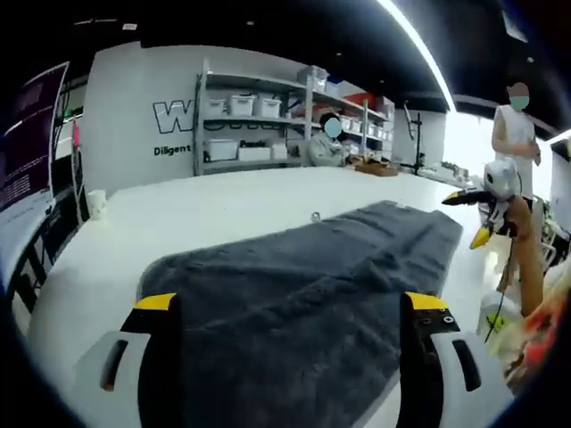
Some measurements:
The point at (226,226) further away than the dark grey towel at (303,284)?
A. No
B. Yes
B
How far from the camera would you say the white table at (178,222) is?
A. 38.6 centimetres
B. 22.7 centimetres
A
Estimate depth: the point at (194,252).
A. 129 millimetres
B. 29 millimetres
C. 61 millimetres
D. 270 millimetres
D
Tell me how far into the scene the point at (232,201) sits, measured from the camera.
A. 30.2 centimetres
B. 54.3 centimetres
B
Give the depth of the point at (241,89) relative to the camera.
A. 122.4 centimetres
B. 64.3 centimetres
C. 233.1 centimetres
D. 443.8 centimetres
C
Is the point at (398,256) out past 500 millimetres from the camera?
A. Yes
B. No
B
